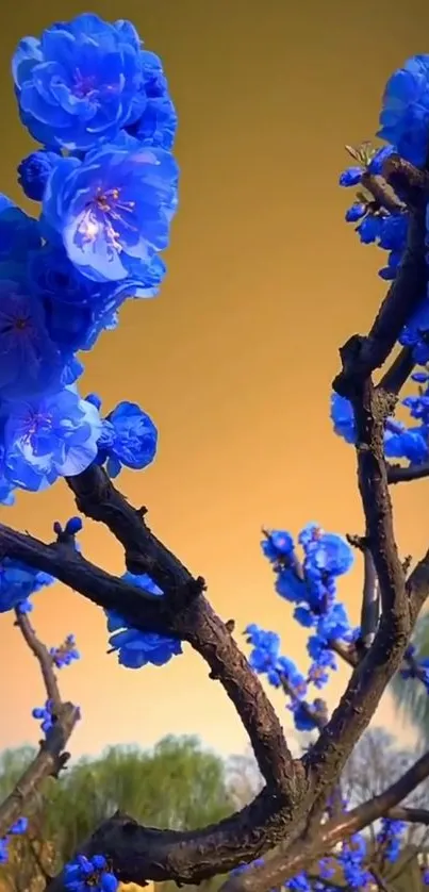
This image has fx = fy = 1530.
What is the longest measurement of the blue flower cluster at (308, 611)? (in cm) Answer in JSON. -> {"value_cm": 11.1}
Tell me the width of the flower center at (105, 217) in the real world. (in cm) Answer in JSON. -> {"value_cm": 1.7}
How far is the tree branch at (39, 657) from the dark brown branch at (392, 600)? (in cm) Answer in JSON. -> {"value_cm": 36.3}
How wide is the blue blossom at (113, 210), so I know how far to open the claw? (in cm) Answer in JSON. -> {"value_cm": 3.9}
